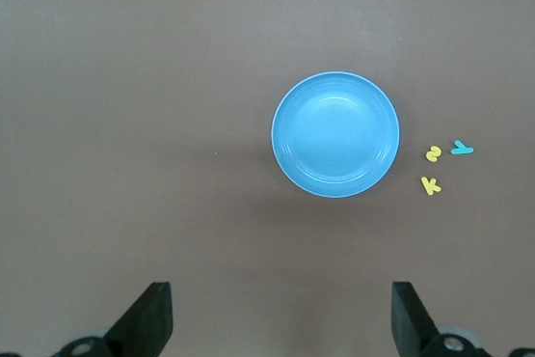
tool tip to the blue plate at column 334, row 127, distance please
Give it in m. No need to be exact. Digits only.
0.44

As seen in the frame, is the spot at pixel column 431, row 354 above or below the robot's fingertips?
below

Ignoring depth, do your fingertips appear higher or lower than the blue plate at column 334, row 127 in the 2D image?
lower

